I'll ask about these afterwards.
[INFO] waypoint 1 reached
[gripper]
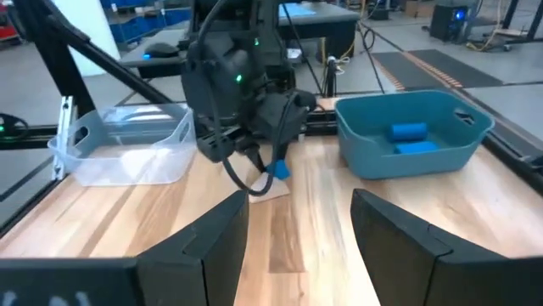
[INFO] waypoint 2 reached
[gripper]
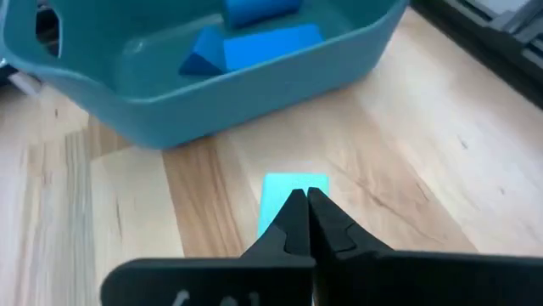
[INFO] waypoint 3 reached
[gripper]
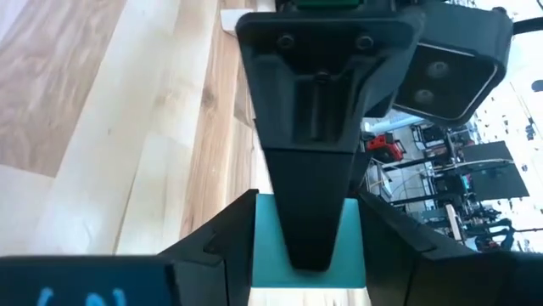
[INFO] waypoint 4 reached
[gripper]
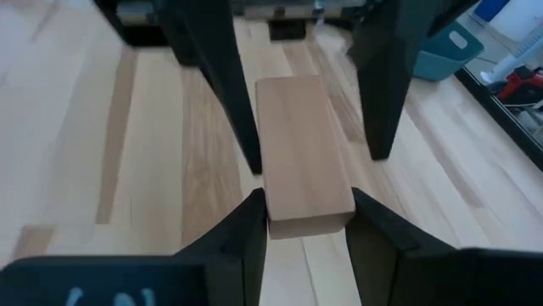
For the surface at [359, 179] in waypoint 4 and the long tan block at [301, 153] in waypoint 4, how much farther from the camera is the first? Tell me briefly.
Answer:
The surface at [359, 179] in waypoint 4 is farther by 17.4cm.
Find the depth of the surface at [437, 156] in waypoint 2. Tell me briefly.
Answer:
I'd estimate 13.0cm.
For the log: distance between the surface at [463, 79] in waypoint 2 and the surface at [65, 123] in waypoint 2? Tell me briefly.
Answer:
About 23.0cm.
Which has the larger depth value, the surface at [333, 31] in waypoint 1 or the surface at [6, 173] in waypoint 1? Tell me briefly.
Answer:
The surface at [333, 31] in waypoint 1 is more distant.
